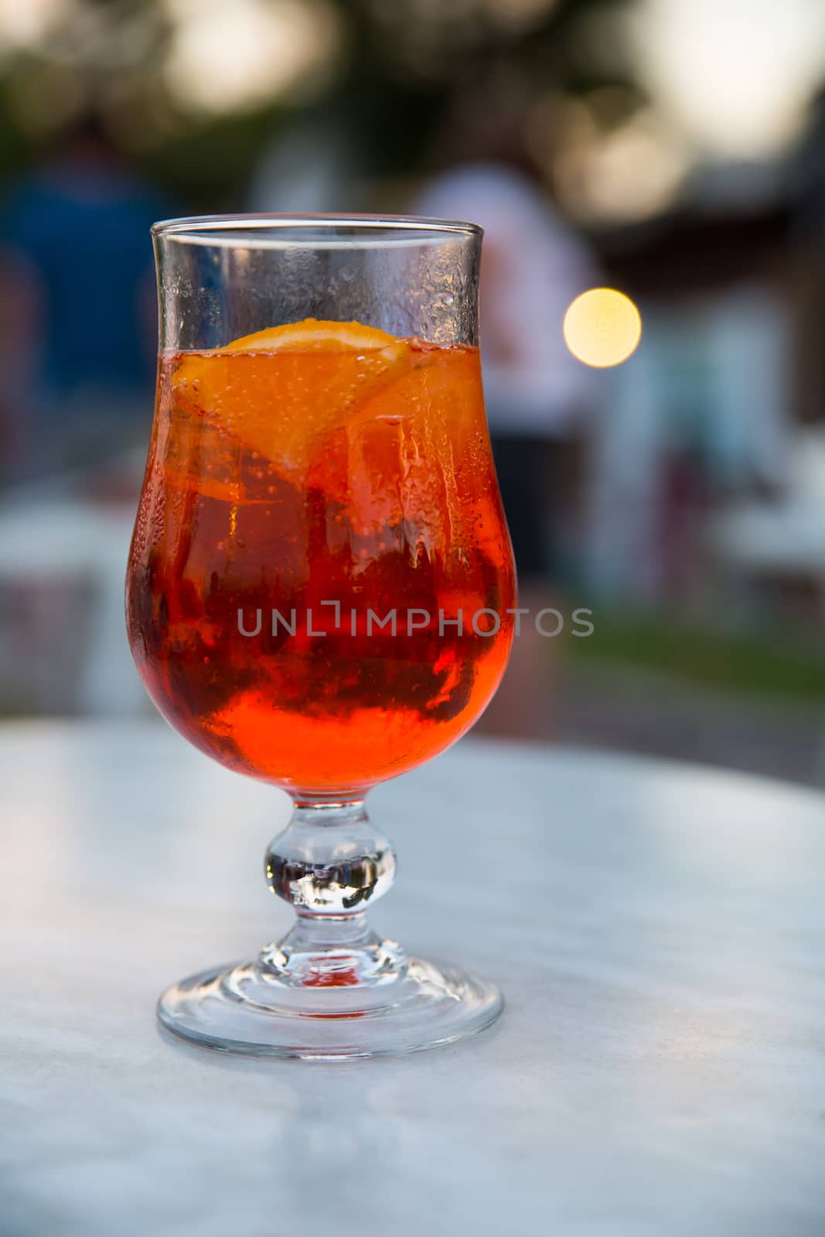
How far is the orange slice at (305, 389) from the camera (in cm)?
45.2
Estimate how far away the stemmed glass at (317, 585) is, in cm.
45.6
